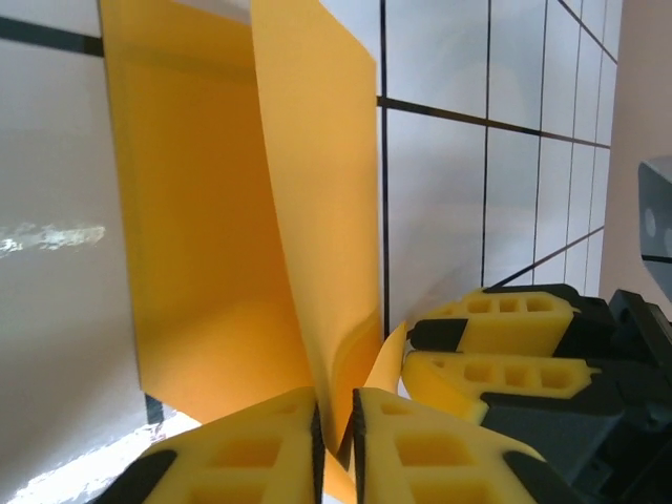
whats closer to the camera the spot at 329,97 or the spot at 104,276 the spot at 104,276
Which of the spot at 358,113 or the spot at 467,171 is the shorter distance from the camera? the spot at 358,113
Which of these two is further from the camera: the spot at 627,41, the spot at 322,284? the spot at 627,41
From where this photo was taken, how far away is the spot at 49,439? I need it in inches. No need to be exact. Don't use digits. three inches
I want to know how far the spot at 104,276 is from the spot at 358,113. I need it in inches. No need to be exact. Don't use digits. four inches
